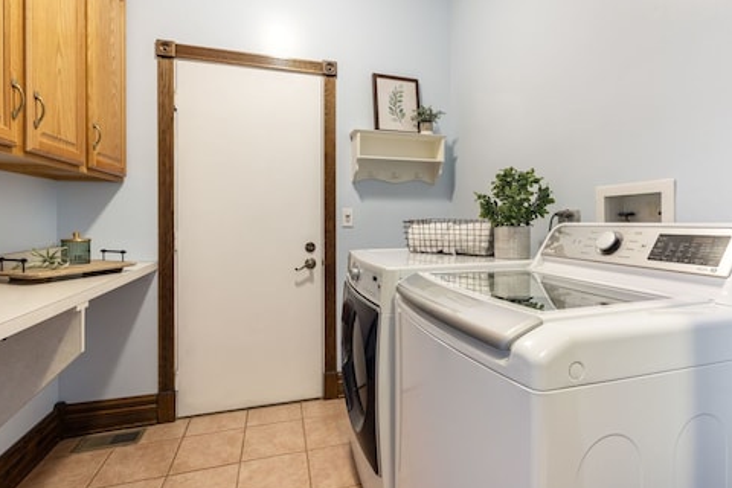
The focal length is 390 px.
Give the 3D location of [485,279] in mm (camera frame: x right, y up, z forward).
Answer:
(343, -99, 1083)

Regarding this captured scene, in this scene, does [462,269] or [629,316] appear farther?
[462,269]

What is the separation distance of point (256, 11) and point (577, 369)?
8.34 feet

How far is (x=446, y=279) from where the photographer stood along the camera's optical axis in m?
1.08

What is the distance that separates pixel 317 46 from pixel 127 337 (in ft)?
6.58

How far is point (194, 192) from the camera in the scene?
229 centimetres

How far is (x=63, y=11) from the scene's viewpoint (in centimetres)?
153

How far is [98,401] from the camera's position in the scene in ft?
7.39

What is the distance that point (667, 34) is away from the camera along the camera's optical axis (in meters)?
1.08

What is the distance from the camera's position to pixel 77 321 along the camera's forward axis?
1504 millimetres

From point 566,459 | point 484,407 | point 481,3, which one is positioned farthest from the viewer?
point 481,3

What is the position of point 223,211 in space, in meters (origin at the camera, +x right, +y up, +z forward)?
(-0.81, 0.20, 2.34)

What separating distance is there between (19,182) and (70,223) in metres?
0.35

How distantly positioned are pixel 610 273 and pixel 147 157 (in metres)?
2.29

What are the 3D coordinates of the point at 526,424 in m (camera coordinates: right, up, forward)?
(0.23, -0.26, 0.56)

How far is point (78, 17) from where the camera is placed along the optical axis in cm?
166

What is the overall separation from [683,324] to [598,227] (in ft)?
1.87

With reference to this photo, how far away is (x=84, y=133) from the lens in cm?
173

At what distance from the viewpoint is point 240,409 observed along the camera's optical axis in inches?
94.8

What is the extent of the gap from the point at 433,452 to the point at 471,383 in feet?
0.91

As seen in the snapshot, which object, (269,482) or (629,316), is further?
(269,482)

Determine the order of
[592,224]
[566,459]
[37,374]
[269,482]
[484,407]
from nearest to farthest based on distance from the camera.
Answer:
[566,459] → [484,407] → [592,224] → [37,374] → [269,482]

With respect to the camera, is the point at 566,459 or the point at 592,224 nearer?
the point at 566,459
